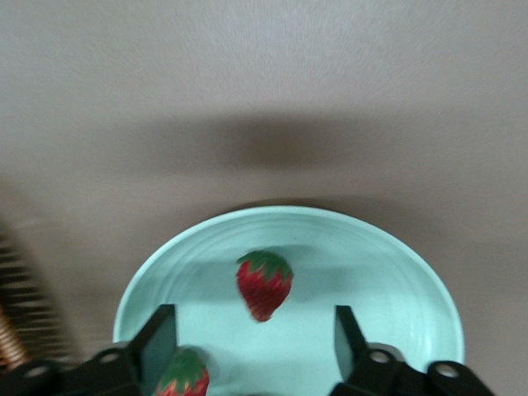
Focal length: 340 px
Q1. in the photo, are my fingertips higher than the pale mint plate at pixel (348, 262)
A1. No.

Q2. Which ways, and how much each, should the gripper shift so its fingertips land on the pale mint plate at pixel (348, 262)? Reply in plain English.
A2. 2.0 inches right, 0.7 inches up and 1.2 inches forward in the gripper frame.

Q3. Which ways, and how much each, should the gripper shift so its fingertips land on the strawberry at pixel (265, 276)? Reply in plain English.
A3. 0.2 inches right, 0.6 inches up and 0.7 inches forward in the gripper frame.

